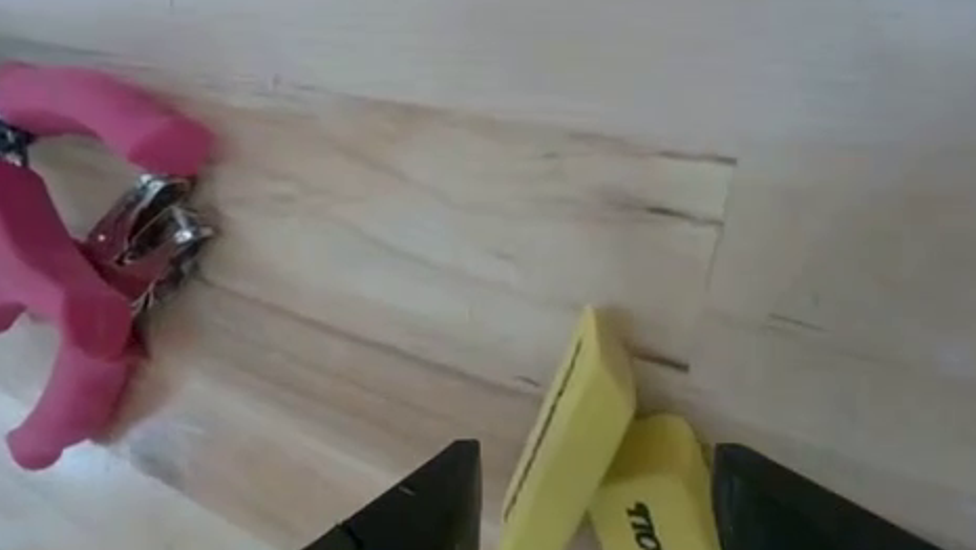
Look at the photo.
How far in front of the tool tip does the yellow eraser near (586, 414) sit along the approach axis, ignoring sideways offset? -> 0.013 m
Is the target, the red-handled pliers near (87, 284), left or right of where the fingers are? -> Left
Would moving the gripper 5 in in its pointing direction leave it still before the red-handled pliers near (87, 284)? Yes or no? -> No
